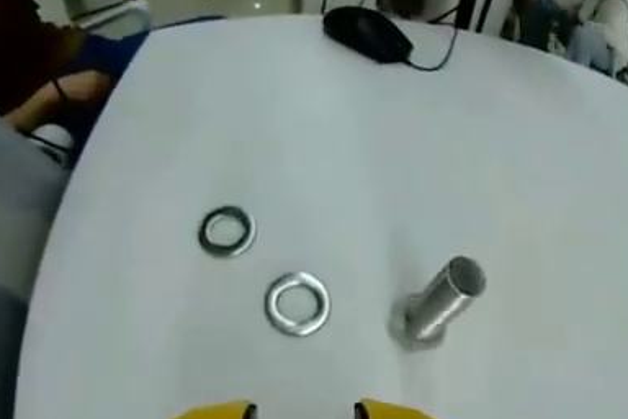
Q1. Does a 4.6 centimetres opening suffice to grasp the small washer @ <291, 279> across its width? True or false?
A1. True

